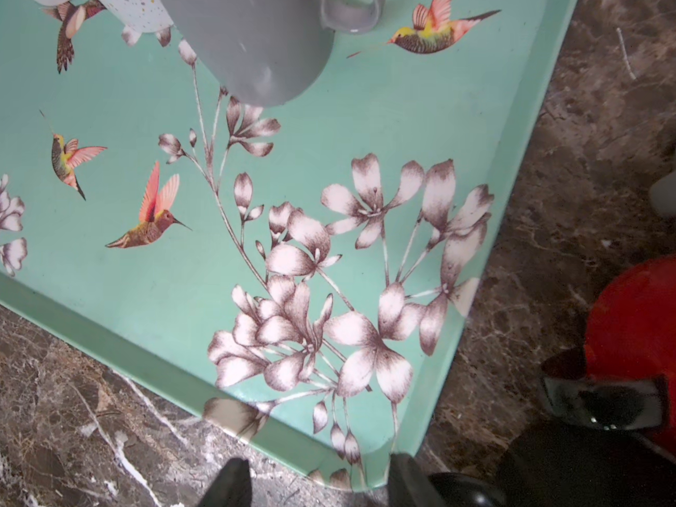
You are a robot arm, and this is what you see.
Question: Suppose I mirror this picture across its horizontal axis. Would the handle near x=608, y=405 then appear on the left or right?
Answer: right

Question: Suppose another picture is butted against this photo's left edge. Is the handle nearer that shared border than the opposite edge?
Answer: no

